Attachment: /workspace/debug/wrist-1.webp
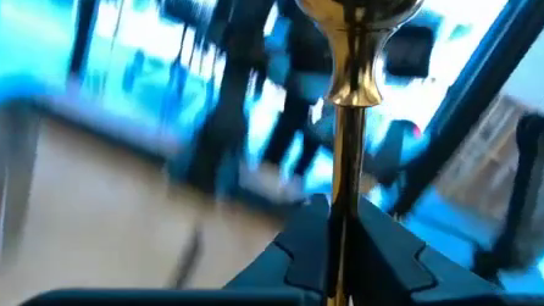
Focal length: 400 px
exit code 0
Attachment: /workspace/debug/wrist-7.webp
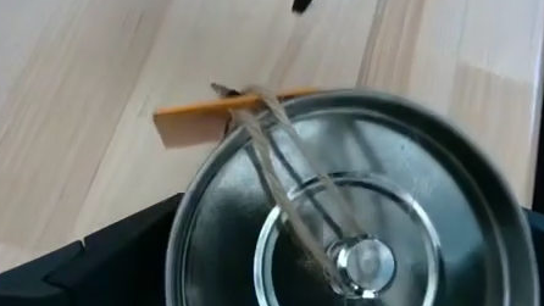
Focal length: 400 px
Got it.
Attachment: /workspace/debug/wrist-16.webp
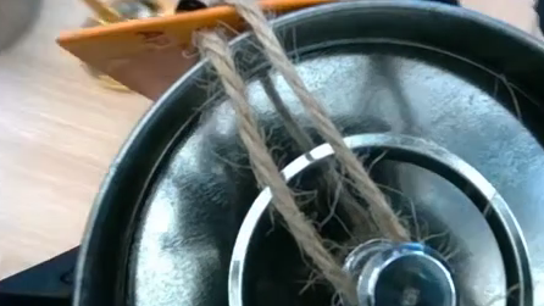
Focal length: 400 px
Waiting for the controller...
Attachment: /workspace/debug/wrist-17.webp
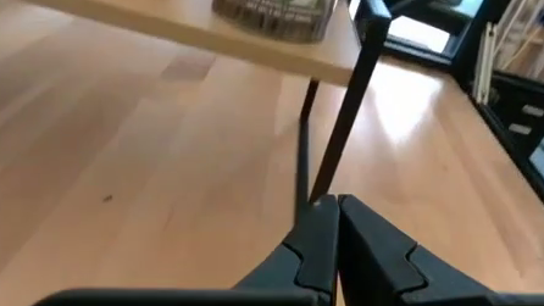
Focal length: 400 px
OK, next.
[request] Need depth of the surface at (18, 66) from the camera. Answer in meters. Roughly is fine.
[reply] 0.41 metres
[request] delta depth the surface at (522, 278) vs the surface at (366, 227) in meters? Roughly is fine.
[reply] 0.25 metres
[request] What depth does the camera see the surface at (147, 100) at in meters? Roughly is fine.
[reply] 0.41 metres
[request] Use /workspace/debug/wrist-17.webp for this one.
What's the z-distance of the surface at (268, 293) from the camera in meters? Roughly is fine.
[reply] 0.04 metres
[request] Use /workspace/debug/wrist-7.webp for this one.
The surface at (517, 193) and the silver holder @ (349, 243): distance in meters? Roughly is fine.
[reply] 0.14 metres
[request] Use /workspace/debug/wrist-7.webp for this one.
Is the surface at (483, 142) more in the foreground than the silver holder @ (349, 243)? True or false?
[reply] False
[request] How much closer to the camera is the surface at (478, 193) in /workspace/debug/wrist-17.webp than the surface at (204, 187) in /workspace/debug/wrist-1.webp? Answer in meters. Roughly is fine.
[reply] 0.32 metres
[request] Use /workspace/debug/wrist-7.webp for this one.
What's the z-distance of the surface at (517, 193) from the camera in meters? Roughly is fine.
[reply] 0.18 metres
